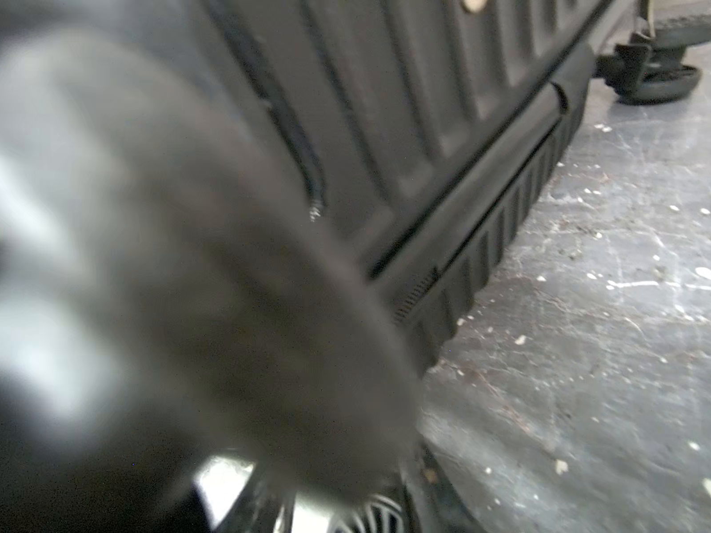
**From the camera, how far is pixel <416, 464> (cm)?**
7.6 cm

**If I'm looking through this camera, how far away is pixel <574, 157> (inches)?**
9.9 in

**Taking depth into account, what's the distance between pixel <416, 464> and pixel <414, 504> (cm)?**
0.8 cm

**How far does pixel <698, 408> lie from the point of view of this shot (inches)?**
5.4 in

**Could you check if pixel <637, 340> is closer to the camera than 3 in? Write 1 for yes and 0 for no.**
0

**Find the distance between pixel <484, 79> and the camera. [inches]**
4.8 in

